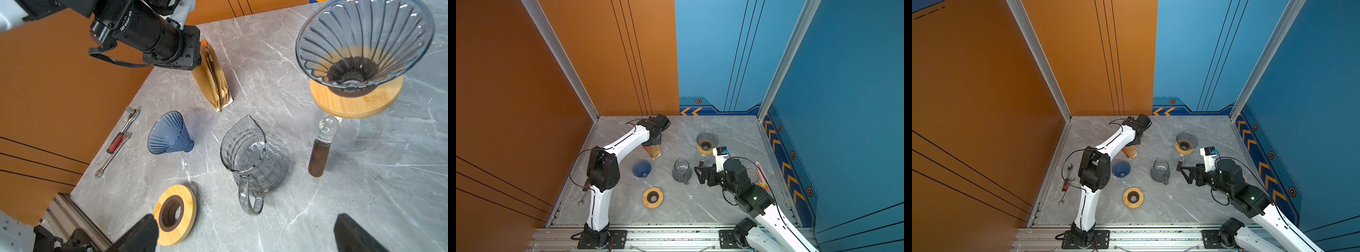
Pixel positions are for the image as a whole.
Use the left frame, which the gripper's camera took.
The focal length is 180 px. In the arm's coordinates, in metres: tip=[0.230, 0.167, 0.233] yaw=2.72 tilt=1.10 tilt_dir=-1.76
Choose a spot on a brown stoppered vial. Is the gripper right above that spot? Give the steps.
Brown stoppered vial: at (321, 153)
Going straight down, the gripper lands at: (309, 238)
Offset right in the picture ~ 0.042 m
Offset up in the picture ~ 0.088 m
Picture right, in the arm's axes = (cos(yaw), sin(yaw)) = (cos(2.72), sin(2.72)) = (-0.912, 0.409)
Picture up, in the arm's axes = (-sin(yaw), cos(yaw)) = (-0.409, -0.912)
Move = offset right * picture right + offset up * picture up = 0.042 * (-0.912, 0.409) + 0.088 * (-0.409, -0.912) = (-0.074, -0.063) m
New position = tip + move = (0.230, 0.167) + (-0.074, -0.063) = (0.156, 0.104) m
Length of the move = sqrt((-0.074)**2 + (-0.063)**2) = 0.097 m
Lined up (within 0.02 m)? 0.097 >= 0.02, so no
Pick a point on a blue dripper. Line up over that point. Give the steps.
Blue dripper: at (169, 136)
Going straight down, the gripper lands at: (309, 238)
Offset right in the picture ~ -0.277 m
Offset up in the picture ~ 0.198 m
Picture right, in the arm's axes = (cos(yaw), sin(yaw)) = (cos(2.72), sin(2.72)) = (-0.912, 0.409)
Picture up, in the arm's axes = (-sin(yaw), cos(yaw)) = (-0.409, -0.912)
Move = offset right * picture right + offset up * picture up = -0.277 * (-0.912, 0.409) + 0.198 * (-0.409, -0.912) = (0.172, -0.294) m
New position = tip + move = (0.230, 0.167) + (0.172, -0.294) = (0.402, -0.127) m
Length of the move = sqrt(0.172**2 + (-0.294)**2) = 0.341 m
Lined up already (within 0.02 m)? 0.341 >= 0.02, so no
